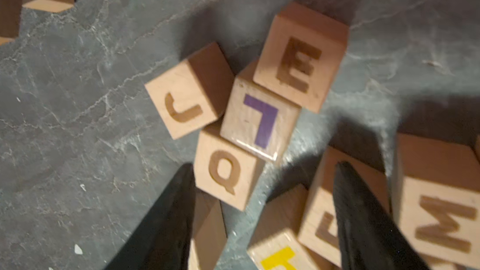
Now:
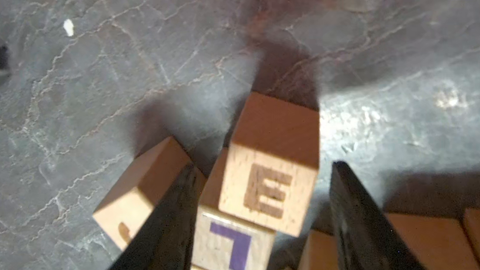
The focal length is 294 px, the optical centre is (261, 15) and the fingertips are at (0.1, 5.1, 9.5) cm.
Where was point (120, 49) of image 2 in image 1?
out of view
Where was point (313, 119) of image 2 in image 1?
[343, 28]
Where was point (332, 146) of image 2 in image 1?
[356, 62]
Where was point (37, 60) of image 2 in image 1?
out of view
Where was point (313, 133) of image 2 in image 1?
[343, 30]
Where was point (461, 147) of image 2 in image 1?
[478, 70]
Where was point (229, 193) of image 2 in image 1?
[265, 65]
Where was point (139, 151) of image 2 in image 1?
[185, 54]
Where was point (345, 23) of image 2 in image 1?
out of view
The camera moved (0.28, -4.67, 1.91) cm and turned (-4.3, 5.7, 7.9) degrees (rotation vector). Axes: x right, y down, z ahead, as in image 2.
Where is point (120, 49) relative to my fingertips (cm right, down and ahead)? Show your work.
Same point in image 1: out of view, so can't triangulate
Estimated depth ≈ 13.1 cm
Right of the camera = (x − centre x) × depth ÷ focal length = (120 − 261) × 13.1 ÷ 294 = -6.3 cm
Down from the camera = (y − centre y) × depth ÷ focal length = (49 − 15) × 13.1 ÷ 294 = 1.5 cm
From the fingertips = (right, down, depth) − fingertips = (-6.3, 1.5, 13.1) − (0.1, 5.1, 9.5) = (-6.4, -3.6, 3.6) cm
If I closed now, would that point be between the fingertips? no
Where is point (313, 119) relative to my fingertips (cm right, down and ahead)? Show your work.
Same point in image 1: (343, 28)
Lens distortion: small
With the camera's turn undone = (343, 28) rotated by (4.3, -5.7, -7.9) degrees = (312, -3)
Parallax in y = -3 − 119 = -122 px
Pixels from centre = -3 − 15 = -18 px
Depth = (focal length × move down − pixels from centre × move ahead) ÷ parallax = (294 × (-4.67) − (-18) × 1.91) ÷ (-122) = (-1372.98 − (-34.38)) ÷ (-122) = -1338.6 ÷ (-122) = 11.0 cm
Right of the camera ≈ 1.9 cm
Down from the camera ≈ 3.6 cm
From the fingertips = (right, down, depth) − fingertips = (1.9, 3.6, 11.0) − (0.1, 5.1, 9.5) = (1.8, -1.5, 1.5) cm
If I closed now, would that point be between the fingertips? no
